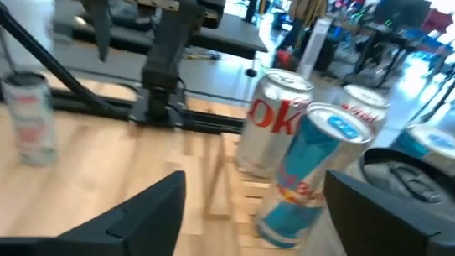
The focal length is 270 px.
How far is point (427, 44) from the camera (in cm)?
391.1
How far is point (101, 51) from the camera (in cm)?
29.5
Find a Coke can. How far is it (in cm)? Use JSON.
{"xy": [270, 123], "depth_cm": 29.7}
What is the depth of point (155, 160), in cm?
57.0
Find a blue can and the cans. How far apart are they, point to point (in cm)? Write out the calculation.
Blue can: at (310, 169), depth ≈ 20.9 cm
Cans: at (296, 201), depth ≈ 22.6 cm
Difference in the image plane ≈ 2.9 cm
Depth difference = 22.6 − 20.9 = 1.7 cm
Distance = √(difference in the image plane² + depth difference²) = √(2.9² + 1.7²) = 3.4 cm
